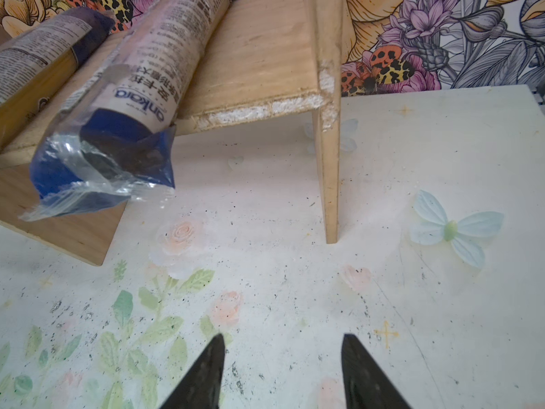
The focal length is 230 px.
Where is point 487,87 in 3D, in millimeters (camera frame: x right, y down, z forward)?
(393, -198, 408)

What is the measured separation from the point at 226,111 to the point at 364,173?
0.27m

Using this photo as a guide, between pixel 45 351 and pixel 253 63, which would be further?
pixel 45 351

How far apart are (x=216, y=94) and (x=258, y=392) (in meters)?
0.28

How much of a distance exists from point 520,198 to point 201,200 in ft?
1.57

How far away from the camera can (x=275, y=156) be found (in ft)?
1.44

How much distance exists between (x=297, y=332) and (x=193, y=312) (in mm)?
145

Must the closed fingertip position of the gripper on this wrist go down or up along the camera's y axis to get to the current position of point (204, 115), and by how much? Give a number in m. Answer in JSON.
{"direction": "up", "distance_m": 0.113}

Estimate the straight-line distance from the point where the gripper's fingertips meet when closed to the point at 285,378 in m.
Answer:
0.20

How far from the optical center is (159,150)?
0.409ft

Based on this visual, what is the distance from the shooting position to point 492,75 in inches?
16.60

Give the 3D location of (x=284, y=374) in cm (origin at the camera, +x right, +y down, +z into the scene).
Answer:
(1.4, 18.0, 24.9)

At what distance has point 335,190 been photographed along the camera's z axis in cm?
22.5

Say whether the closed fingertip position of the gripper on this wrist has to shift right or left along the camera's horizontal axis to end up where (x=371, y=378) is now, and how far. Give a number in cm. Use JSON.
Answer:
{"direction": "right", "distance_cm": 2.6}

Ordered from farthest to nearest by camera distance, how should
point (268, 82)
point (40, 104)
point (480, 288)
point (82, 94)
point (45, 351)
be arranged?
point (45, 351)
point (480, 288)
point (40, 104)
point (268, 82)
point (82, 94)

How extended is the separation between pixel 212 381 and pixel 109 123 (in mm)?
116

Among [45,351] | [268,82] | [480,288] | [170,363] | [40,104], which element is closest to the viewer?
[268,82]

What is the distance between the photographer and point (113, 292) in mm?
359

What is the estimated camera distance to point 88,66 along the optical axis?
266mm

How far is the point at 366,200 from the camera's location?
1.118ft

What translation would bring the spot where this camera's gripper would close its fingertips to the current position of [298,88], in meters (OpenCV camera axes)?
(0.014, -0.127, 0.063)

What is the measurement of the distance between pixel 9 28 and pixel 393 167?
88.5cm

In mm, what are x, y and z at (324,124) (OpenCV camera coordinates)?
(38, -54, 169)

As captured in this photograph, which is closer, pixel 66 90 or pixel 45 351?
pixel 66 90

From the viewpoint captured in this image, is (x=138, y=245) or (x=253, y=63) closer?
(x=253, y=63)

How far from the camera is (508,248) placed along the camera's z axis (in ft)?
0.87

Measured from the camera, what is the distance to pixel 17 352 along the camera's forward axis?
1.122 ft
